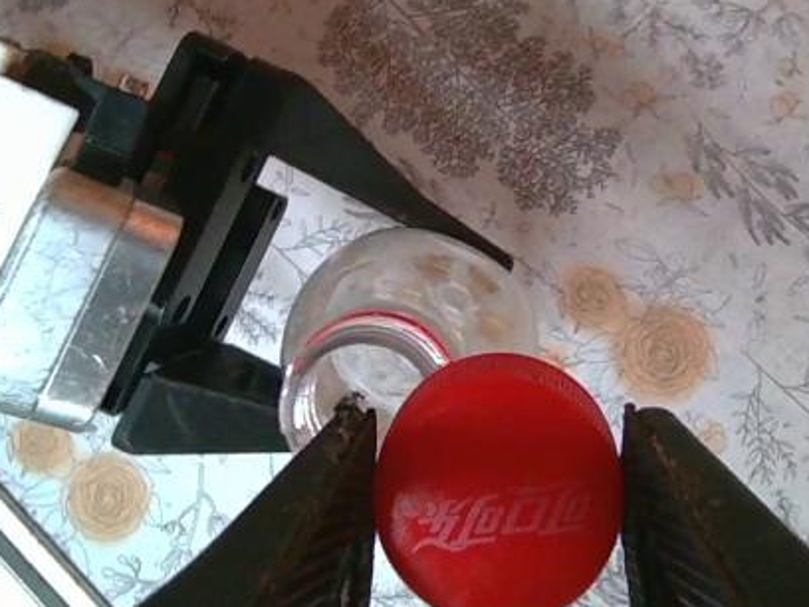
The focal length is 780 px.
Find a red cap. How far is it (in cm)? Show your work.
Location: (496, 469)
Opposite edges: (375, 489), (621, 489)
Size in pixels = 621 − 375 = 246 px
Real size ≈ 2.9 cm
Depth = focal length × real size ÷ size in pixels = 780 × 2.9 ÷ 246 = 9.2 cm
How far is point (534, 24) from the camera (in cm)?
37.0
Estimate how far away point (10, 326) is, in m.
0.13
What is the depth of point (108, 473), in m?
0.35
